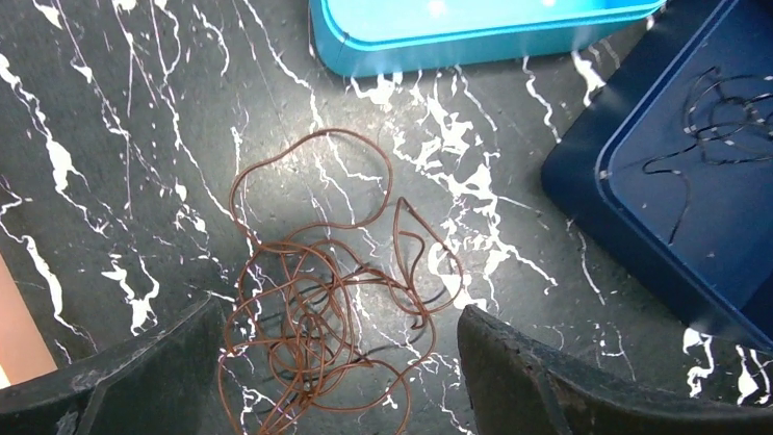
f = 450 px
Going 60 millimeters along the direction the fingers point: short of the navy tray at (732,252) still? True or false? true
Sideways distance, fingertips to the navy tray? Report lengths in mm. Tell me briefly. For the navy tray: 274 millimeters right.
